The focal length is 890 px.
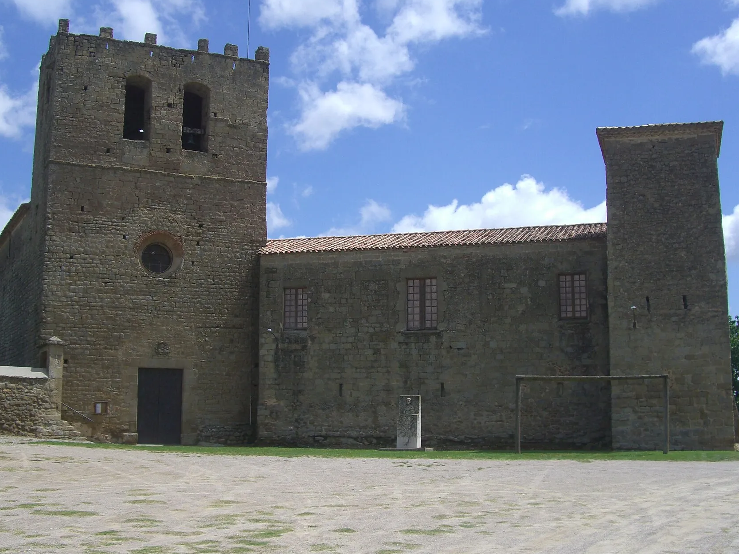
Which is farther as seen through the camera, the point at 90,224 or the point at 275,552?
the point at 90,224

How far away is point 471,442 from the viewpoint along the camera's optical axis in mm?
26197

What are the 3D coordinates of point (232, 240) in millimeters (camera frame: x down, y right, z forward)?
(-1182, -4425, 28772)

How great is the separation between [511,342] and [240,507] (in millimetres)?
16142

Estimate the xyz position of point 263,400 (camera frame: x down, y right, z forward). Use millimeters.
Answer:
(3847, -3276, 27737)

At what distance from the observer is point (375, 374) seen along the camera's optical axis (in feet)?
89.4

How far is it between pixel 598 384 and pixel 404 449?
19.8 feet

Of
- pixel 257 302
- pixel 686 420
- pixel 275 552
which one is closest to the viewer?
pixel 275 552

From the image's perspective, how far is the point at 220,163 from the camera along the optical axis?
29.0 metres

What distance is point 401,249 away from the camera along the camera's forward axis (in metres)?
27.6

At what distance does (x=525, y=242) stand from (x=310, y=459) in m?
10.3

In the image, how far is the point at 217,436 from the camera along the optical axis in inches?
1084

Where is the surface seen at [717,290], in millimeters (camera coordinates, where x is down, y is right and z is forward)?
(381, 9509, 24340)

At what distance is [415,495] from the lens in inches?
499

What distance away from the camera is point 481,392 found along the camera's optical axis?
2638cm

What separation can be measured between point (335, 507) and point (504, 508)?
2151mm

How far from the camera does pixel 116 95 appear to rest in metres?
28.0

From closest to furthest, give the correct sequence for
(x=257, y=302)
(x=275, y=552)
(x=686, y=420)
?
(x=275, y=552)
(x=686, y=420)
(x=257, y=302)

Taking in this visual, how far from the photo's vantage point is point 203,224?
28.5 meters

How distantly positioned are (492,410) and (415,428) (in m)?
3.27

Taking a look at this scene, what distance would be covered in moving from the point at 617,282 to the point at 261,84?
13.5 metres

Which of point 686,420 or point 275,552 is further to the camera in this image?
point 686,420

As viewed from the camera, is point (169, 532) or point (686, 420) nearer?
point (169, 532)
